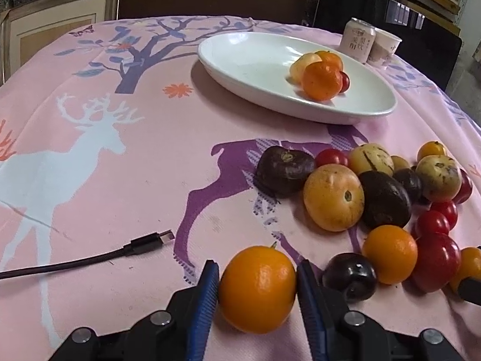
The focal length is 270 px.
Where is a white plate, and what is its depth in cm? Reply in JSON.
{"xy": [249, 64], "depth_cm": 32.8}
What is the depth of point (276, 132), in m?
0.24
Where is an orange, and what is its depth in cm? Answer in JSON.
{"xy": [259, 280], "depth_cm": 10.7}
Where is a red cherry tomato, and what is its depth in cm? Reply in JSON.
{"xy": [437, 264], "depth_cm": 13.7}
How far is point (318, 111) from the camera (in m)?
0.22
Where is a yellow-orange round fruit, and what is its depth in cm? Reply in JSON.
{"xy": [333, 193], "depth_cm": 16.0}
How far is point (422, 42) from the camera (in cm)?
105.5
